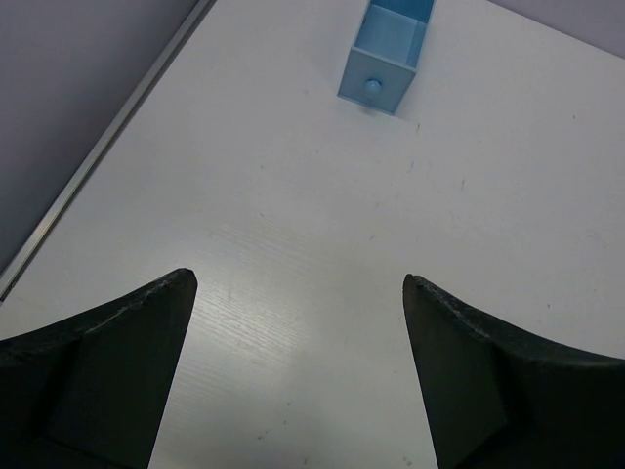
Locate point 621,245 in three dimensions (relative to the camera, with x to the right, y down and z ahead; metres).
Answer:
(0.366, 0.009, 0.448)

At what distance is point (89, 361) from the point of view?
82 mm

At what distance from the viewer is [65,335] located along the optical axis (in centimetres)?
8.2

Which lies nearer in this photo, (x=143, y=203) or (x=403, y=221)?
(x=143, y=203)

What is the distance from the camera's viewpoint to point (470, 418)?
0.280 feet

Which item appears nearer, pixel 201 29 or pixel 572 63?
pixel 201 29

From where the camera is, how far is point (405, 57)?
0.49 metres

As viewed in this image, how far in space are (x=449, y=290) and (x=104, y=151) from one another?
394mm

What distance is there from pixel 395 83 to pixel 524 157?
19.3 centimetres

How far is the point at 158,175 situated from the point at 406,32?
36.5 centimetres

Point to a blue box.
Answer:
(384, 54)

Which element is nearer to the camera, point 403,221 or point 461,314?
point 461,314

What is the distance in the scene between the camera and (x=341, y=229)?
405mm

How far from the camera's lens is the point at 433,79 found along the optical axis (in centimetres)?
49.0

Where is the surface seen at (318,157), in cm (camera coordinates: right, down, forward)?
(0.7, -9.0, 42.9)

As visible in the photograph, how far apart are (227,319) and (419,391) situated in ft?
0.64

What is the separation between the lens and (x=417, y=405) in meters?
0.36

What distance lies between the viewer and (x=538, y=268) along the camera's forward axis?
423 mm
